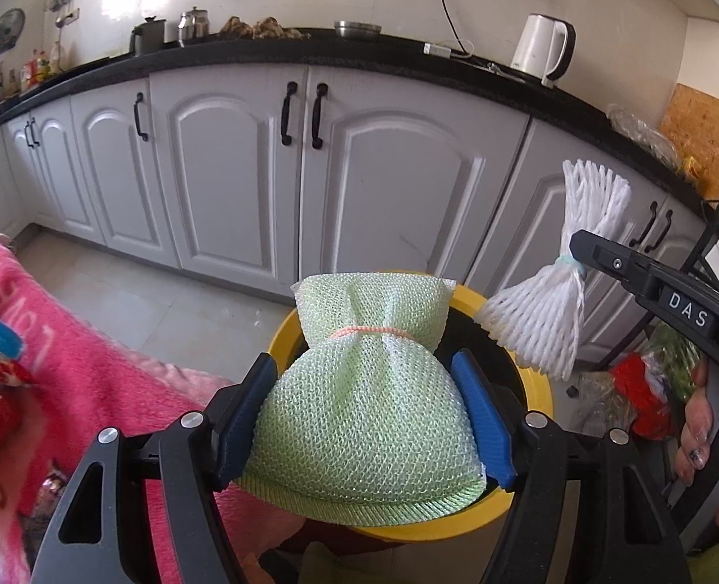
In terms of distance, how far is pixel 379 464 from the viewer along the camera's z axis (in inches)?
2.99

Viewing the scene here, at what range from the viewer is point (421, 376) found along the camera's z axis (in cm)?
10.0

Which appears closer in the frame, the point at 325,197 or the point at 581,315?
the point at 581,315

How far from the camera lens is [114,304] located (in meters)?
0.827

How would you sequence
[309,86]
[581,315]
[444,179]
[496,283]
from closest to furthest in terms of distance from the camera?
[581,315] → [309,86] → [444,179] → [496,283]

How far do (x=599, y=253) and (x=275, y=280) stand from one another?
2.520ft

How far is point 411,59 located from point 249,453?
51.6 cm

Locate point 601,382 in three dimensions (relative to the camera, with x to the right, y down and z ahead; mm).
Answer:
(699, 269, 670)

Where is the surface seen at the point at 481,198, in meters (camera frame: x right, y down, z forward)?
(0.233, -0.177, 0.542)

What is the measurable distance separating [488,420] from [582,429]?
937 millimetres

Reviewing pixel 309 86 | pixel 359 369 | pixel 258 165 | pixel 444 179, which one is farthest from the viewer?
pixel 258 165

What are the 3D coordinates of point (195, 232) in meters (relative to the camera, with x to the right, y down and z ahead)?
(-0.444, -0.158, 0.746)

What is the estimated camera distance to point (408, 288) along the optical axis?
0.469ft

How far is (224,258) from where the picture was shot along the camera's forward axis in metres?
0.793

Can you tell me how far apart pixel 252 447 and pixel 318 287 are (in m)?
0.081

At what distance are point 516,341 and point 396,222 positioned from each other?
1.615ft

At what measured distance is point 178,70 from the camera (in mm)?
438

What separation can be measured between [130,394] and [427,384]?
184 mm

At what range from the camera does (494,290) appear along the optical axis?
27.17 inches

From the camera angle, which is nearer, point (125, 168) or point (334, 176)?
point (334, 176)

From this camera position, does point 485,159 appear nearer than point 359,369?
No

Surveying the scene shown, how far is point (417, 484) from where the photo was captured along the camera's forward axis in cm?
7.2

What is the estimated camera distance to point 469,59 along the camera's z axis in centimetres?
62.1
